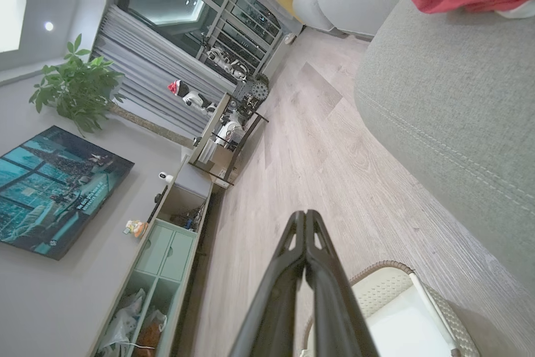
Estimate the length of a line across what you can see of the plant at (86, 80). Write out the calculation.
Real size ~ 75.0 cm
Edge pixels: (58, 113), (105, 59)
Size in pixels = sqrt((105 - 58)**2 + (113 - 59)**2) = 72 px
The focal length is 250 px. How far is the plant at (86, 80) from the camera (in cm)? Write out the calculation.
Distance from the camera = focal length * real size / size in pixels = 250 * 75.0 / 72 = 260.4 cm
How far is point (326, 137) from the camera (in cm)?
121.7
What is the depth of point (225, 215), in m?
2.165
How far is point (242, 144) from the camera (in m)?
2.530
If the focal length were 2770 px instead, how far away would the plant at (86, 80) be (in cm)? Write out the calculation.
Distance from the camera = focal length * real size / size in pixels = 2770 * 75.0 / 72 = 2885.4 cm
